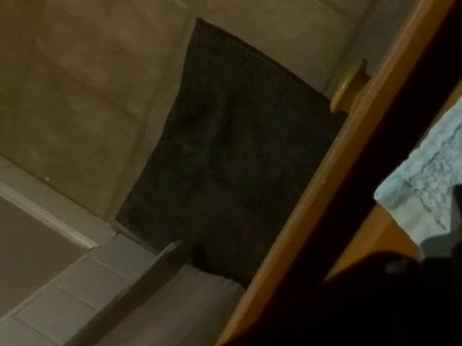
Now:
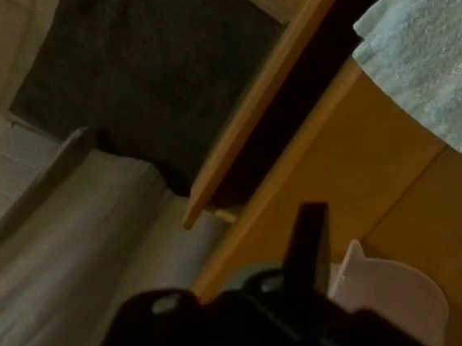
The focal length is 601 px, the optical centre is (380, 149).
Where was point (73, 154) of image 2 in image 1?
[164, 267]
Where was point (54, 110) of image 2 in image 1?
[155, 221]
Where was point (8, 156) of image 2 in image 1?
[105, 266]
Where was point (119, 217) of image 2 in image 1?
[195, 344]
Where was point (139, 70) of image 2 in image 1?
[238, 185]
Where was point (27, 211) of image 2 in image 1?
[103, 328]
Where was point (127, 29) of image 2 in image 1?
[229, 142]
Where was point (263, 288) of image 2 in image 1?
on the gripper
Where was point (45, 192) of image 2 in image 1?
[126, 309]
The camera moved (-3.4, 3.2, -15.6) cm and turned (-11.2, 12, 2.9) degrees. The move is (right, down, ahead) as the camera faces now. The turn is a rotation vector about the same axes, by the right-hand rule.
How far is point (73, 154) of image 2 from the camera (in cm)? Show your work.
Same point in image 1: (164, 267)
Lens distortion: small
Corrected for the turn = (164, 267) rotated by (11.2, -12, -2.9) degrees = (19, 169)
Disparity in x = 19 - 73 = -54 px
Pixels from centre = 19 - 380 = -361 px
Depth = (focal length * move right - pixels from centre * move ahead) / disparity = (601 * (-3.4) - (-361) * (-15.6)) / (-54) = (-2043.4 - 5631.6) / (-54) = -7675 / (-54) = 142.1 cm
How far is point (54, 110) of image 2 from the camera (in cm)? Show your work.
Same point in image 1: (155, 221)
Lens distortion: small
Corrected for the turn = (155, 221) rotated by (11.2, -12, -2.9) degrees = (0, 120)
Disparity in x = 0 - 54 = -54 px
Pixels from centre = 0 - 380 = -380 px
Depth = (focal length * move right - pixels from centre * move ahead) / disparity = (601 * (-3.4) - (-380) * (-15.6)) / (-54) = (-2043.4 - 5928) / (-54) = -7971.4 / (-54) = 147.6 cm
